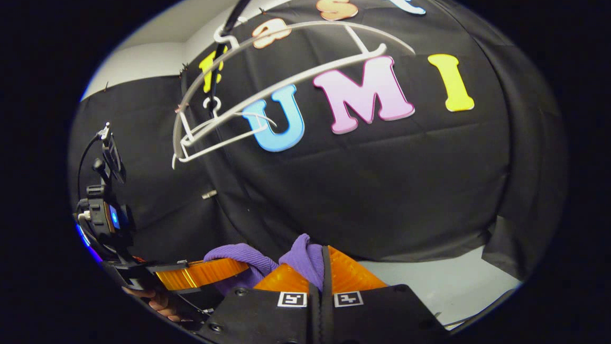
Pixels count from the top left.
Please estimate how far the surface at column 252, row 141 lies from the surface at column 286, row 246. Round it.
~77 cm

how much behind the surface at column 333, row 65 is the surface at column 436, row 133
Round it.
Looks like 36 cm.

From where the camera stands, is the surface at column 286, row 246 or the surface at column 313, row 102 closer?
The surface at column 313, row 102 is closest.

Camera distance of the surface at column 455, row 171? Round it.
About 50 cm from the camera.

Is the surface at column 224, row 134 less than 200 cm away from where the picture was taken? Yes or no?
Yes.

how far away is the surface at column 252, row 141 from the camera in this shot
Round it.
80 cm, roughly.

How far are the surface at column 224, row 134 and the surface at column 313, row 102 from each other? Round it.
Close to 54 cm.

